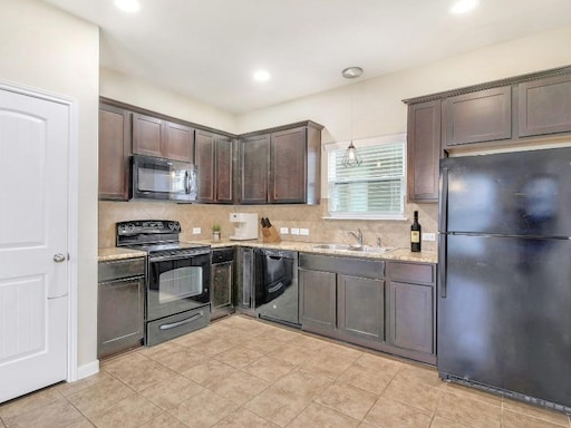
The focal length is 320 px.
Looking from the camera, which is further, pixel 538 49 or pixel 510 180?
pixel 538 49

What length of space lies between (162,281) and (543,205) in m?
3.28

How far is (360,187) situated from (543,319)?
2.17 metres

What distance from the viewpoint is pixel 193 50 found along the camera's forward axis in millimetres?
3142

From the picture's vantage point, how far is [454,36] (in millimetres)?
2975

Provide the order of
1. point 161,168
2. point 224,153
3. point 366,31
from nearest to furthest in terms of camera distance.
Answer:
1. point 366,31
2. point 161,168
3. point 224,153

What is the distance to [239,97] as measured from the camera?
14.5ft

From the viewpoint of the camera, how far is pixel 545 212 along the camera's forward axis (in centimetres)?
232

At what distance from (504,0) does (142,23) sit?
2842 millimetres

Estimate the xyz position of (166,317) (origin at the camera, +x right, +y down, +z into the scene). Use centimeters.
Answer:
(-125, 109, 331)

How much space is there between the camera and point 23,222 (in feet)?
7.31

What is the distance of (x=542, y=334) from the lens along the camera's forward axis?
2320 mm

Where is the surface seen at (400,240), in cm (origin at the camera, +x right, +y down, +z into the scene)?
(129, 30, 370)

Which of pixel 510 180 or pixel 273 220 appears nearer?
pixel 510 180

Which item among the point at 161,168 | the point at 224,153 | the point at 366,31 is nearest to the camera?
the point at 366,31

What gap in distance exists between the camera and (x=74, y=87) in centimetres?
250

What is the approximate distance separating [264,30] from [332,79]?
1.31 m

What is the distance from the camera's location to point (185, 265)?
3516mm

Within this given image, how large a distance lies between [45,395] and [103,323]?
25.0 inches

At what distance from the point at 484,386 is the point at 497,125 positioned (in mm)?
2117

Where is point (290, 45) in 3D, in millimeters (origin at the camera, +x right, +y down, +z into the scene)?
(40, -1596, 3068)

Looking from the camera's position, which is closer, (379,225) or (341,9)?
(341,9)

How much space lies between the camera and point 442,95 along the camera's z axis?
10.2 feet
